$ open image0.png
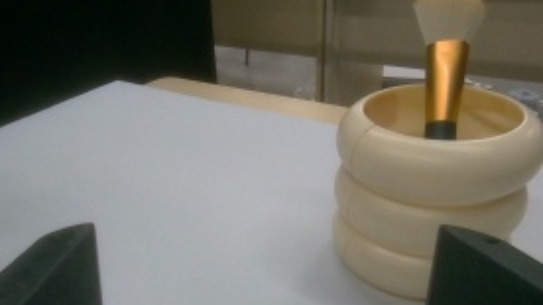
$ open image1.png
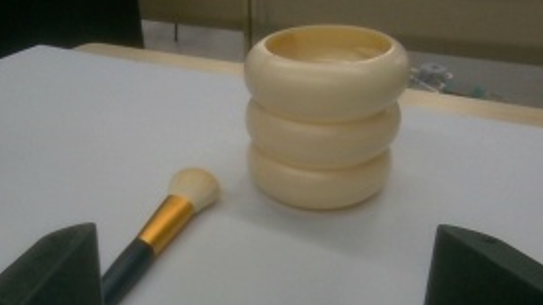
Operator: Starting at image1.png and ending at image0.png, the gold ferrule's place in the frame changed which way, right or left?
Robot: Right.
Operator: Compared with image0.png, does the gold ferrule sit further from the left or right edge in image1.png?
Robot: Right.
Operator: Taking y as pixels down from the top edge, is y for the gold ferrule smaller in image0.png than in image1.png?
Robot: Yes.
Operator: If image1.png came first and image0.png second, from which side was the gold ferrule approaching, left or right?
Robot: Left.
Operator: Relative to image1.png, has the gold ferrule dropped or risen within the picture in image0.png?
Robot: Risen.
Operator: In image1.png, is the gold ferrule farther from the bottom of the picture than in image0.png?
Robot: No.
